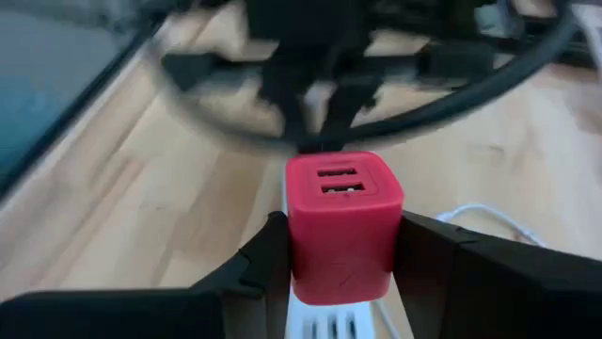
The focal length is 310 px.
### Let me know the depth of point 419,316.
2.9 in

### Distance from point 20,182 to point 55,185?
1.0 in

### is point 247,97 closer than 30 in to the camera
Reply YES or NO.
YES

### What's the depth to point 20,182?
9.4 in

### From the camera's viewpoint, is point 580,124 closer in than point 55,185? Reply YES or NO.
NO

### how much farther is point 505,139 compared to point 212,223
3.1 in

